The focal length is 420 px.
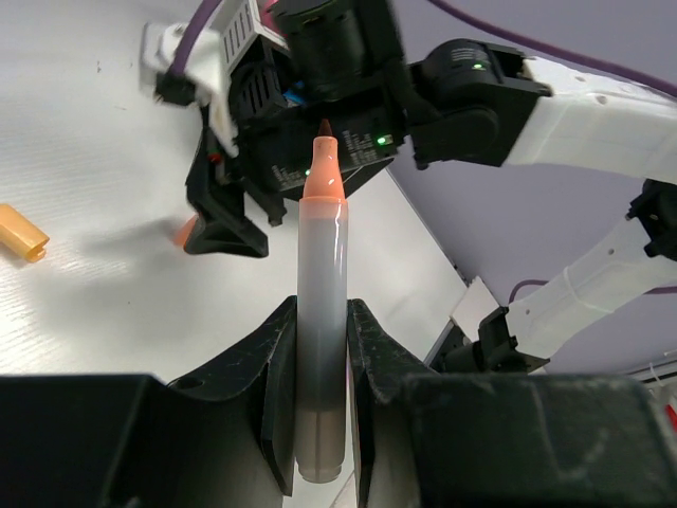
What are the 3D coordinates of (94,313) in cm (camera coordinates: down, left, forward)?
(4.2, 19.4, 32.3)

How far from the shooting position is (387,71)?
25.1cm

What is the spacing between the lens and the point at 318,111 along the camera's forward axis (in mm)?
283

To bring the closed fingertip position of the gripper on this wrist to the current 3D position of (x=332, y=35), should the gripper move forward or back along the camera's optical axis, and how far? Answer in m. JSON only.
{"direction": "forward", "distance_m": 0.083}

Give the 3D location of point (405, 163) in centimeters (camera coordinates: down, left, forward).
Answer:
(-19.5, -13.0, 83.8)

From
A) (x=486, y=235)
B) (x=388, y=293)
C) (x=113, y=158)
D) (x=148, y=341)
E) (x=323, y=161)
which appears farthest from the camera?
(x=486, y=235)

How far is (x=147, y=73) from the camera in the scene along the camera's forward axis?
0.227 metres

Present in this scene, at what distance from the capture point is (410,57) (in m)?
0.762

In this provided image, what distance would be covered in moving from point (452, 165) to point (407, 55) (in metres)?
0.219

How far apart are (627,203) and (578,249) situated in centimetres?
10.7

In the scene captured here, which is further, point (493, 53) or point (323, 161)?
point (493, 53)

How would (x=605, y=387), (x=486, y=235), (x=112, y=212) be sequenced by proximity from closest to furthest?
(x=605, y=387), (x=112, y=212), (x=486, y=235)

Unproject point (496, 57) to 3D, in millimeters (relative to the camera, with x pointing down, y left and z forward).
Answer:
(-137, -105, 278)

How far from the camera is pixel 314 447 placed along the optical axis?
0.111m

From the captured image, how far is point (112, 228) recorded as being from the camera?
14.43 inches

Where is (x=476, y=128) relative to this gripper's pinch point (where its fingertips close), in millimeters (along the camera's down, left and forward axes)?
(-98, -90, 106)

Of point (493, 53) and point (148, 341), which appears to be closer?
point (493, 53)

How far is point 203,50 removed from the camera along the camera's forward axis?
0.239 metres

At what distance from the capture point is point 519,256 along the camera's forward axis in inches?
31.20

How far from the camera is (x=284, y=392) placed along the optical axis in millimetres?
67

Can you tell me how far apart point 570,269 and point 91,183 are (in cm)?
48.5

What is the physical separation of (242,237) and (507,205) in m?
0.606

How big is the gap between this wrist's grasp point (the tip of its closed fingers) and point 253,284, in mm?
311

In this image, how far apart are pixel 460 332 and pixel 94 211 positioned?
558 millimetres

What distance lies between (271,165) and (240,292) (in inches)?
6.95

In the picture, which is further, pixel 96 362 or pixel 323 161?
pixel 96 362

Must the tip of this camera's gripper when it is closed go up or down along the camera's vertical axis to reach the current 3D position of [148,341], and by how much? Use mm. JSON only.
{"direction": "down", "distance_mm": 51}
